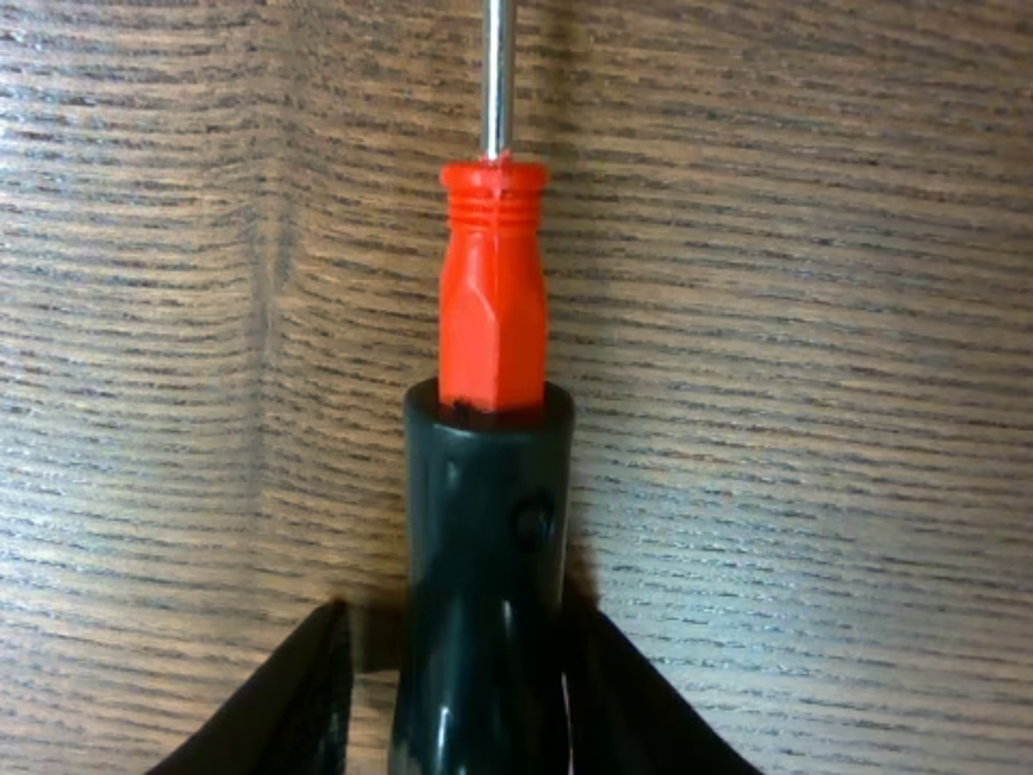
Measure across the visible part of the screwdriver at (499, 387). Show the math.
Real size ≈ 1.6 cm
Edges: (414, 386), (560, 389)
Size in pixels = √((560 − 414)² + (389 − 386)²) = 146 px
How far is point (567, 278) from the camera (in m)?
0.08
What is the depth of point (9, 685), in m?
0.10
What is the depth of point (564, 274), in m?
0.08
